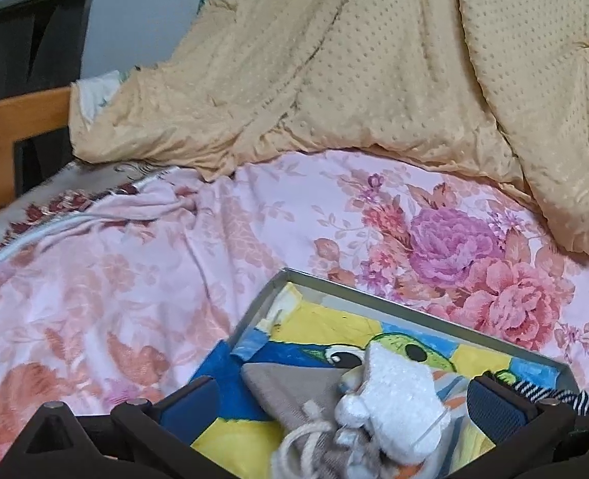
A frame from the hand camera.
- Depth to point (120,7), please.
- 40.6 in.
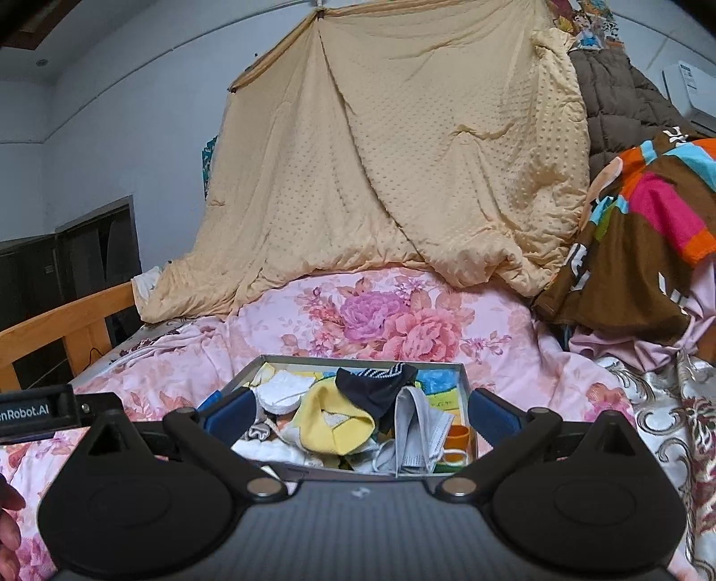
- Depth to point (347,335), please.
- 25.3 in.
